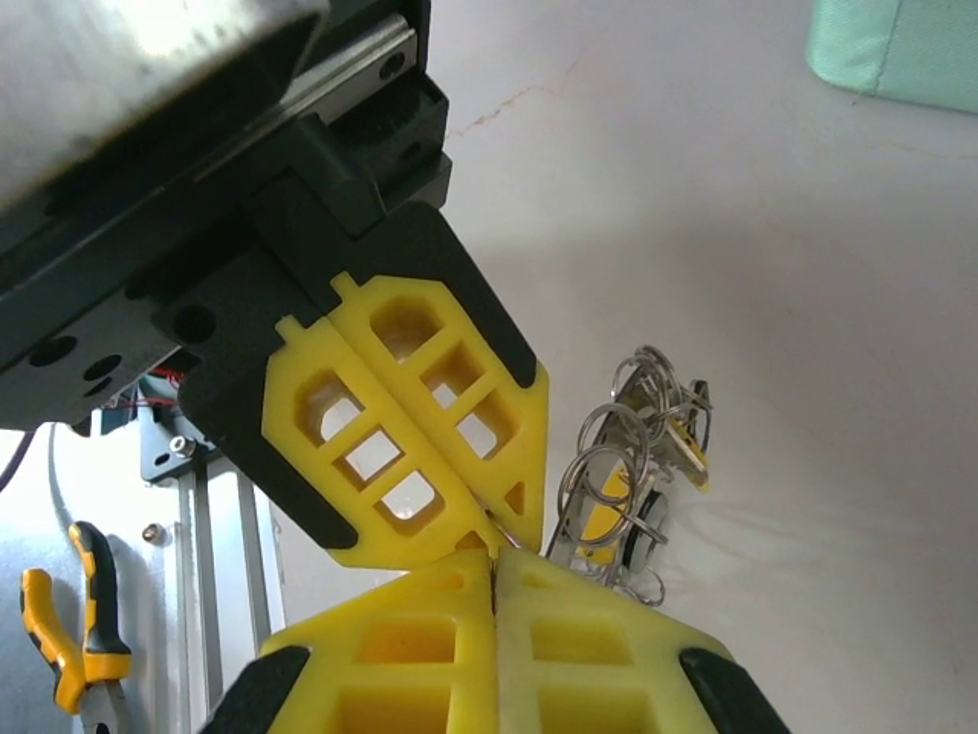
> How should the TCP move vertically in its camera image, up or down, to point straight at the mint green case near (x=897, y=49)? Return JSON.
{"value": "up"}
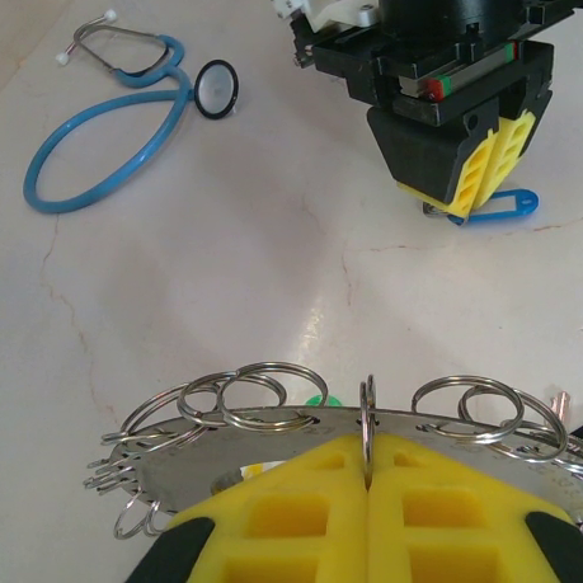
> How should the TCP move vertically in its camera image, up or down, to point straight at the blue stethoscope near (x=214, y=93)? Return JSON.
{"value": "up"}
